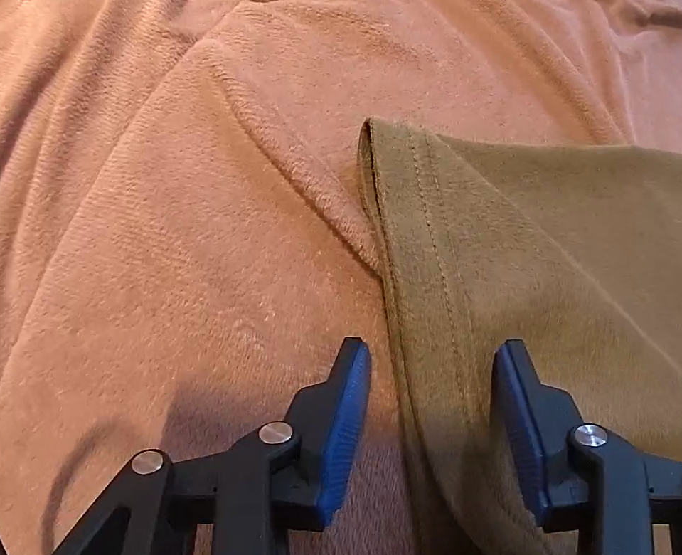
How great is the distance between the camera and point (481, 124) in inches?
5.98

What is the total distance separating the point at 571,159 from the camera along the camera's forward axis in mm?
147

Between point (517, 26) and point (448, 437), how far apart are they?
0.19m

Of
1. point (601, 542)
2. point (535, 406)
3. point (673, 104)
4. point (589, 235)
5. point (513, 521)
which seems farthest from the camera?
point (673, 104)

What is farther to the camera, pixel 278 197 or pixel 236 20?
pixel 236 20

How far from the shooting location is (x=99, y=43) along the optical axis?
0.13 metres

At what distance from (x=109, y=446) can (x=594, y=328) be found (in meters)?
0.15

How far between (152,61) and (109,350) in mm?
102

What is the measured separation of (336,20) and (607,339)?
161 millimetres

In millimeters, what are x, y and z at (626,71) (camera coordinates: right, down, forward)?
(160, -117, 188)

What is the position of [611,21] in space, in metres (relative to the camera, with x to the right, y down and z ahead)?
(0.170, -0.166, 0.205)

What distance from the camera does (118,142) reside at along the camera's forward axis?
124mm

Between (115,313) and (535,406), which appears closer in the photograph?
(535,406)

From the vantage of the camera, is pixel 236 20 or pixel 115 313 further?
pixel 236 20

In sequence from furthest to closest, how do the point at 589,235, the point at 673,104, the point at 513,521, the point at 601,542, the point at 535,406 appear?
1. the point at 673,104
2. the point at 589,235
3. the point at 513,521
4. the point at 535,406
5. the point at 601,542

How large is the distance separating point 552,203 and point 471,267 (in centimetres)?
4.6

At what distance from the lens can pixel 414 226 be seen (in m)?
0.13

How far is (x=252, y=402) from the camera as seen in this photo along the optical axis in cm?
10.6

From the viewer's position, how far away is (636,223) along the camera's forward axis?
14.1 centimetres

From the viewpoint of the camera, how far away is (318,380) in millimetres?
110

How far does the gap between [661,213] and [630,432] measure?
0.10 meters

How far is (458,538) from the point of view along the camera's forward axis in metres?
0.10

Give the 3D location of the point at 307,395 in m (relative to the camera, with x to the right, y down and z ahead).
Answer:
(-0.008, 0.026, 0.093)
